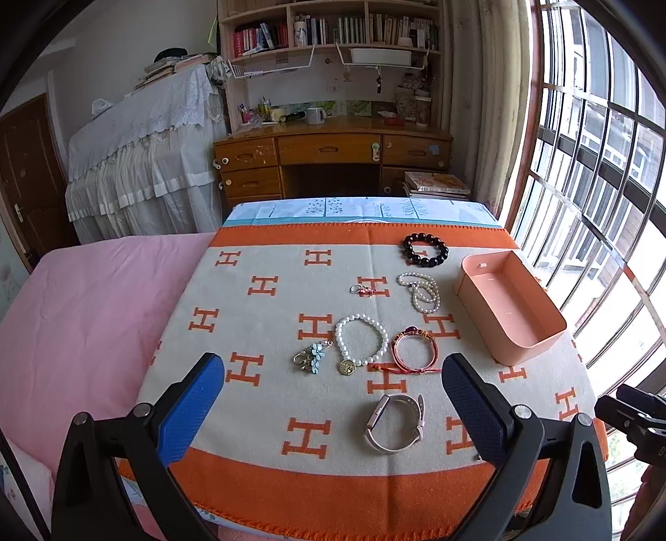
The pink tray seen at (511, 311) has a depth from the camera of 336 mm.
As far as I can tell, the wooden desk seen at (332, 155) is 1155 mm from the camera.
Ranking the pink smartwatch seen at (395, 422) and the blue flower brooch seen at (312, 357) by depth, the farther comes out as the blue flower brooch.
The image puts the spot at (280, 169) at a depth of 1214 mm.
